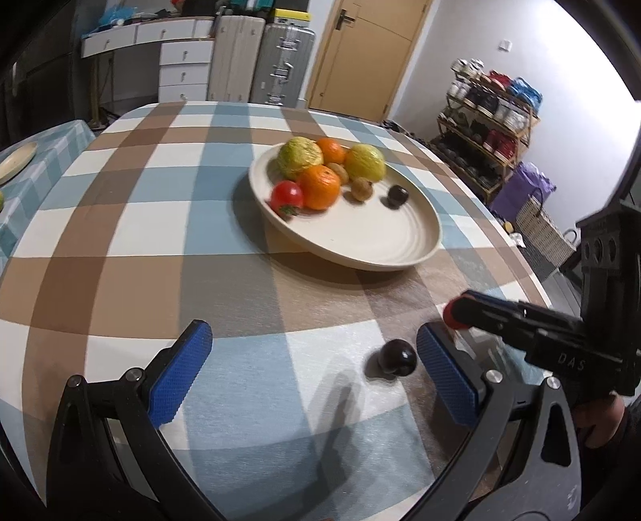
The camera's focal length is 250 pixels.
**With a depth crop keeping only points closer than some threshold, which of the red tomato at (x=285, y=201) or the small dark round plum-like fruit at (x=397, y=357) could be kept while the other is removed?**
the small dark round plum-like fruit

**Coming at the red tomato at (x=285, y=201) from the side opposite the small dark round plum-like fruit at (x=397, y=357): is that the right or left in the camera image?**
left

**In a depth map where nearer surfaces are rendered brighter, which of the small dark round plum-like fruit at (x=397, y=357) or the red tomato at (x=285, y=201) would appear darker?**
the red tomato

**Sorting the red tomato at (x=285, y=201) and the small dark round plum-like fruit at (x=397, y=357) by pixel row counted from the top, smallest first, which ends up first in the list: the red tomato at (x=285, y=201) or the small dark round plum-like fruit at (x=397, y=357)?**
the red tomato

